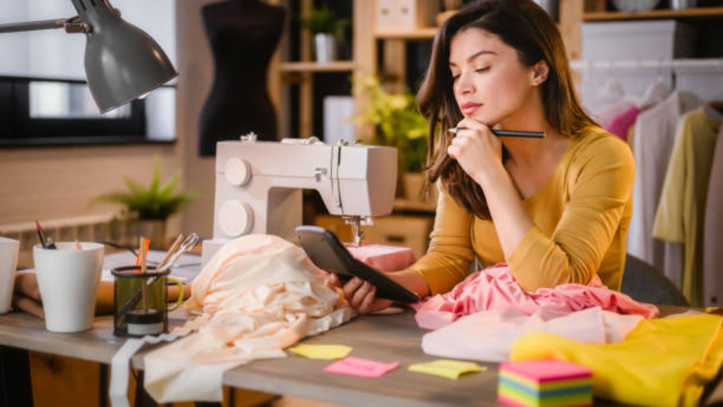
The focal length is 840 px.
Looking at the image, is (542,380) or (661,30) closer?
(542,380)

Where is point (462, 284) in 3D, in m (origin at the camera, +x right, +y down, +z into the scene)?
(0.20, 0.16, 1.63)

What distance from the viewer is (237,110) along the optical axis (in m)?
3.67

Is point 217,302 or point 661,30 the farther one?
point 661,30

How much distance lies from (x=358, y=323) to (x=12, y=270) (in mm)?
639

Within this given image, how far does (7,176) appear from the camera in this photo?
3.43 m

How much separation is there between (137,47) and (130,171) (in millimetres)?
2709

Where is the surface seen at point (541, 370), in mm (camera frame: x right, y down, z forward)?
(220, 204, 1026)

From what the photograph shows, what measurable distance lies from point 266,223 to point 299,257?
0.33 meters

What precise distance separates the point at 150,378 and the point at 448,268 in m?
0.81

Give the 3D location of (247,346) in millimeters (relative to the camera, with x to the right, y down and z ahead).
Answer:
(-172, 215, 1262)

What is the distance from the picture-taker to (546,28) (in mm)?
1754

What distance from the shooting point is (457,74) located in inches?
69.9

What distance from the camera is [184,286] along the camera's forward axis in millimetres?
1642

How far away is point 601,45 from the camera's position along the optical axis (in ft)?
12.3

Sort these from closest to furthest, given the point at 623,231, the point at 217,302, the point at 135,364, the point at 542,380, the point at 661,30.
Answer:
the point at 542,380 → the point at 135,364 → the point at 217,302 → the point at 623,231 → the point at 661,30

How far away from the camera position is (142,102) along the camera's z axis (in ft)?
14.1

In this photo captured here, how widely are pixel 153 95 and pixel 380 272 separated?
3.11 metres

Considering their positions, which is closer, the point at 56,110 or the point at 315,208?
the point at 56,110

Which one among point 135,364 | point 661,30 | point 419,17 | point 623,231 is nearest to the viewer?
point 135,364

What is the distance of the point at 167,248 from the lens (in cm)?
322

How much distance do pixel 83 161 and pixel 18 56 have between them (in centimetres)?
53

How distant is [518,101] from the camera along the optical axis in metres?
1.76
